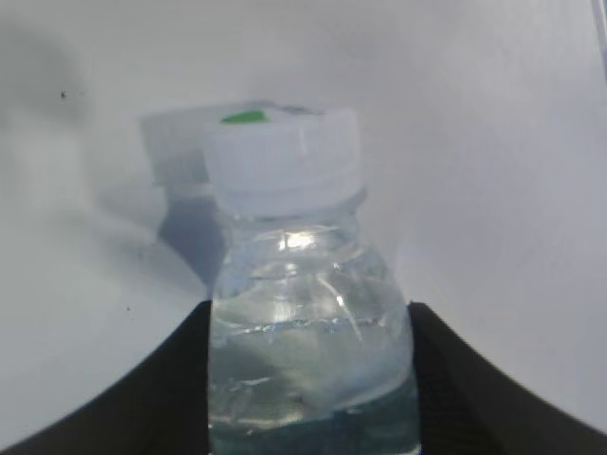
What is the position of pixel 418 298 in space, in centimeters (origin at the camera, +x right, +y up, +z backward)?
(3.5, -2.7, -14.3)

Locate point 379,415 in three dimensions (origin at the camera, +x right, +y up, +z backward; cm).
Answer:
(1.7, -4.5, -10.3)

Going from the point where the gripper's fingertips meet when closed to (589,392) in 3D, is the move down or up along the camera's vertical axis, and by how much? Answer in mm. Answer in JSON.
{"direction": "down", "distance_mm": 26}

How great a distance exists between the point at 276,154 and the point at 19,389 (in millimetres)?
109

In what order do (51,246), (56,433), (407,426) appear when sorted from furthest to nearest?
(51,246)
(407,426)
(56,433)

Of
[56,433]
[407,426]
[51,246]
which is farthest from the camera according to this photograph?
[51,246]

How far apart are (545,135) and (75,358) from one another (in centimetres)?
15.2

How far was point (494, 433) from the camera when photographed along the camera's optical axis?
65mm

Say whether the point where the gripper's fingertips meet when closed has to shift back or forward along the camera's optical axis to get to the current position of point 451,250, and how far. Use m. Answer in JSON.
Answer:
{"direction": "forward", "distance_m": 0.019}

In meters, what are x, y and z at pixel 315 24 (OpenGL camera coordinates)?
(0.003, 0.047, -0.118)

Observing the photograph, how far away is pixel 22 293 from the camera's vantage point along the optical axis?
0.443 feet

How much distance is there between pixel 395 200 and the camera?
0.438 feet

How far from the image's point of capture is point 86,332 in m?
0.140

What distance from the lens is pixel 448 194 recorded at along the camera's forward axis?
0.440 ft

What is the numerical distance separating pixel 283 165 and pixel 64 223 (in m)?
0.063

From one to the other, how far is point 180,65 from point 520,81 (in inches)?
3.52

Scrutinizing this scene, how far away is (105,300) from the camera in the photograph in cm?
13.7

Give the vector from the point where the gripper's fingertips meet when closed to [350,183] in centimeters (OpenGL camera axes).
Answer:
(1.0, 4.3, -1.0)

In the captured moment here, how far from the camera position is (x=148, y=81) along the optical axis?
4.71 inches

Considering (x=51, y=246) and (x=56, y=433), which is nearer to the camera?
(x=56, y=433)

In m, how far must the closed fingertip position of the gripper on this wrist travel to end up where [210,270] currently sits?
0.039

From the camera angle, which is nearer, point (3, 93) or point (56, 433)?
point (56, 433)

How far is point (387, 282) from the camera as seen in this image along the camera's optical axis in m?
0.136

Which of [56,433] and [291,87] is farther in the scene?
[291,87]

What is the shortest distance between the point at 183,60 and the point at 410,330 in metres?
0.086

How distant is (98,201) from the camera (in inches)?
5.05

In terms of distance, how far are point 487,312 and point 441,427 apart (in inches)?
2.64
